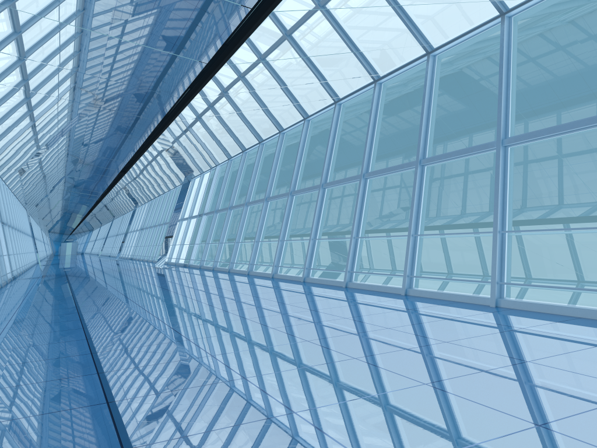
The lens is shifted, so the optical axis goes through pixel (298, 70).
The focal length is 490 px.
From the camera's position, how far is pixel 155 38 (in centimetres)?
682

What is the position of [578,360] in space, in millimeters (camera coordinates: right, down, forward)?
(2180, 2262, 3850)

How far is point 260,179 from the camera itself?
35.7 metres

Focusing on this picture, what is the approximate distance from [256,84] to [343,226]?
29.8 metres

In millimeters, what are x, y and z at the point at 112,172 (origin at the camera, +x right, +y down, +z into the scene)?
(-6800, 3743, 18076)

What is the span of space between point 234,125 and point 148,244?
2510 centimetres

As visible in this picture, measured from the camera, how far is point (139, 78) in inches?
330

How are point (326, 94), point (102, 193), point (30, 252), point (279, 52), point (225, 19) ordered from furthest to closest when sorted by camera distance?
point (102, 193)
point (30, 252)
point (326, 94)
point (279, 52)
point (225, 19)

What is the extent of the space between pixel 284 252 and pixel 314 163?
7640mm

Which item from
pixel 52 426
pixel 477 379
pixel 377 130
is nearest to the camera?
pixel 52 426

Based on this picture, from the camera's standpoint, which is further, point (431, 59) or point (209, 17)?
point (431, 59)

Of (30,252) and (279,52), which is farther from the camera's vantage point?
(30,252)

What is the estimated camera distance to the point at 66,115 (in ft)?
37.0

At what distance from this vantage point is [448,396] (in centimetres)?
320

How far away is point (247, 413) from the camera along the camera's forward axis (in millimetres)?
3095

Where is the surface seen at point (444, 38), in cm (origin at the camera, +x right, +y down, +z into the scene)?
(274, -59, 926)

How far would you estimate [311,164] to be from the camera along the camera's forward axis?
37583 mm

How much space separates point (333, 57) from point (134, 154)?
9.14m

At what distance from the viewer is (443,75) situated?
51645 millimetres

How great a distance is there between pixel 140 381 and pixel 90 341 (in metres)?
2.27

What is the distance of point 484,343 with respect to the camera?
456 centimetres

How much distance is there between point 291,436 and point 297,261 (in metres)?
31.7

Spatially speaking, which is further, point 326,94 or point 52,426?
point 326,94
